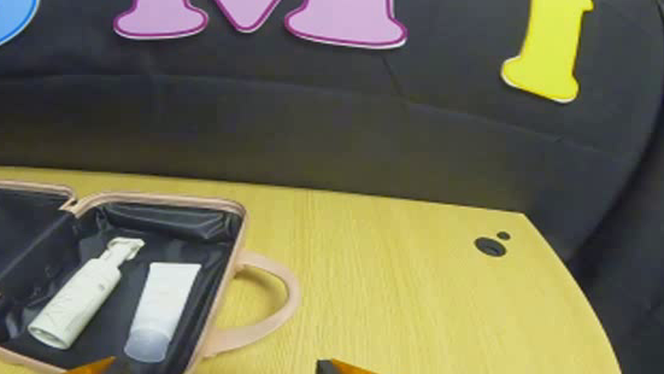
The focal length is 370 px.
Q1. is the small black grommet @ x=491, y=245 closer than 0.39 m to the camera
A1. Nope.

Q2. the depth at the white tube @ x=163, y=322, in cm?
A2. Approx. 30 cm.

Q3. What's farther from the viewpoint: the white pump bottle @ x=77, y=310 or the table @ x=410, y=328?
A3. The table.

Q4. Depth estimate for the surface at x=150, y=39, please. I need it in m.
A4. Approx. 0.41 m.

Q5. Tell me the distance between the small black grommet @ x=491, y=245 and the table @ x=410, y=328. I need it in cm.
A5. Approx. 29 cm.

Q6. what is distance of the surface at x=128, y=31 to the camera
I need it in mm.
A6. Approx. 395 mm.

